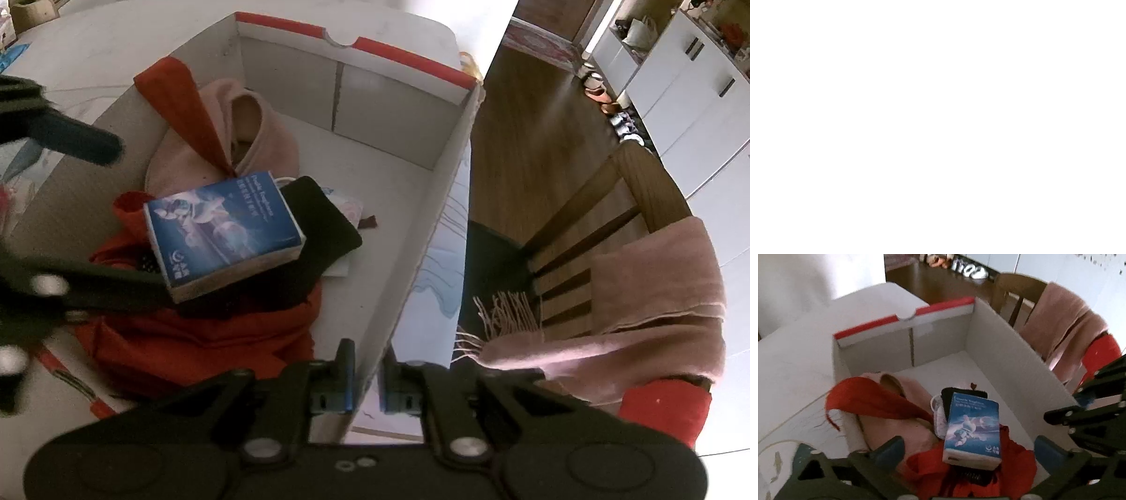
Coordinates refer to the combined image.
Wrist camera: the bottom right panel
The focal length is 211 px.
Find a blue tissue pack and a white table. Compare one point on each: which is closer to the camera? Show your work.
Blue tissue pack: at (974, 428), depth ~ 19.5 cm
White table: at (789, 357), depth ~ 31.3 cm
Compare the depths: 19.5 < 31.3
Answer: blue tissue pack
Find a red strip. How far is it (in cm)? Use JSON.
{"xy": [870, 399], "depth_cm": 19.2}
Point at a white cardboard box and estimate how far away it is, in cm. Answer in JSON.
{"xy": [1016, 357], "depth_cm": 27.1}
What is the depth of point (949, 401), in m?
0.26
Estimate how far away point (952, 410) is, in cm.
20.8
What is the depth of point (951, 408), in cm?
21.1
